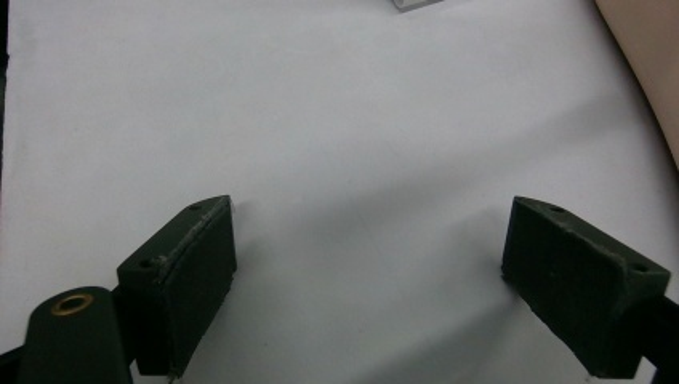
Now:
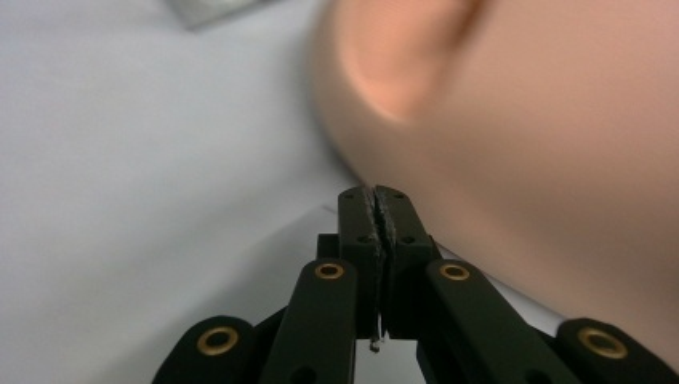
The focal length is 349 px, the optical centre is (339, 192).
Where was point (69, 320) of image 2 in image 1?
[286, 270]
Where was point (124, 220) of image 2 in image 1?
[338, 178]
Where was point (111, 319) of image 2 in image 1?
[327, 276]
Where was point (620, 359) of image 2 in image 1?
on the gripper
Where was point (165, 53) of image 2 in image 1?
[373, 28]
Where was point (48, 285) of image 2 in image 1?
[267, 231]
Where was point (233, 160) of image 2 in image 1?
[448, 132]
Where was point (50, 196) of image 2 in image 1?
[268, 146]
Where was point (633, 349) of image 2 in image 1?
on the gripper
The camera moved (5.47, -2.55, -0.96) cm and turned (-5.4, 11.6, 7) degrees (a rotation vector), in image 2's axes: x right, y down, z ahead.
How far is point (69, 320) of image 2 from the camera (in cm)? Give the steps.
Same point in image 1: (286, 270)
Lens distortion: small
Corrected for the turn = (286, 270) rotated by (5.4, -11.6, -7) degrees = (221, 250)
Disparity in x = 221 - 69 = 152 px
Pixels from centre = 221 - 339 = -118 px
Depth = (focal length · move right - pixels from centre · move ahead) / disparity = (349 · 5.47 - (-118) · (-0.96)) / 152 = (1909.03 - 113.28) / 152 = 1795.75 / 152 = 11.8 cm
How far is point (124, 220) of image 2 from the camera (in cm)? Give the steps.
Same point in image 1: (338, 178)
Lens distortion: small
Corrected for the turn = (338, 178) rotated by (5.4, -11.6, -7) degrees = (262, 149)
Disparity in x = 262 - 124 = 138 px
Pixels from centre = 262 - 339 = -77 px
Depth = (focal length · move right - pixels from centre · move ahead) / disparity = (349 · 5.47 - (-77) · (-0.96)) / 138 = (1909.03 - 73.92) / 138 = 1835.11 / 138 = 13.3 cm
